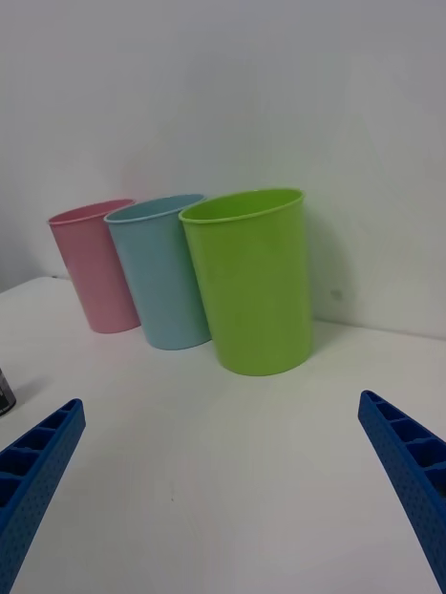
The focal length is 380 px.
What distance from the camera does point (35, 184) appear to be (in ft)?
3.079

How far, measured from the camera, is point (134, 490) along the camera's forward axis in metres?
0.381

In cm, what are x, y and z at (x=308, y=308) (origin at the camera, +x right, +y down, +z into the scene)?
(11.6, 1.6, 51.1)

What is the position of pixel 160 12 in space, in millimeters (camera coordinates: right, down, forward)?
(-91, -417, 546)

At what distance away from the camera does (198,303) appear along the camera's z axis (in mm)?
587

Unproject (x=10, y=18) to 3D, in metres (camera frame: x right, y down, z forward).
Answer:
(-0.418, -0.547, 0.730)

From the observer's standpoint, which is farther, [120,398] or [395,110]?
[120,398]

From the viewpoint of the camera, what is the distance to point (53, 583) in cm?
31.1

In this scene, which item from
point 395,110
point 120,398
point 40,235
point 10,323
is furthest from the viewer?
point 40,235

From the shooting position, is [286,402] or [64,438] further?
[286,402]

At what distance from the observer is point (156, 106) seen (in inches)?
24.53

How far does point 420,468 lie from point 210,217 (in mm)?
490

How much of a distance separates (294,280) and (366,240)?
0.131 m

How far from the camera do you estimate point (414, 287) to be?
1.655ft

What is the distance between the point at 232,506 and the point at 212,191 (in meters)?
0.469

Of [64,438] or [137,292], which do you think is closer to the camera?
[64,438]

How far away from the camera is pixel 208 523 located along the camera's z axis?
33.3 cm

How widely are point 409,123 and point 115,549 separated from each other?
21.03 inches

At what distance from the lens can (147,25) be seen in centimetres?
56.7

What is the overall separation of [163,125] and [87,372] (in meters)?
0.430

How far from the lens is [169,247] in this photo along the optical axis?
533 millimetres

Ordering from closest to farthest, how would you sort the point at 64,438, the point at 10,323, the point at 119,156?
1. the point at 64,438
2. the point at 119,156
3. the point at 10,323

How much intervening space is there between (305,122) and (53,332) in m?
0.615
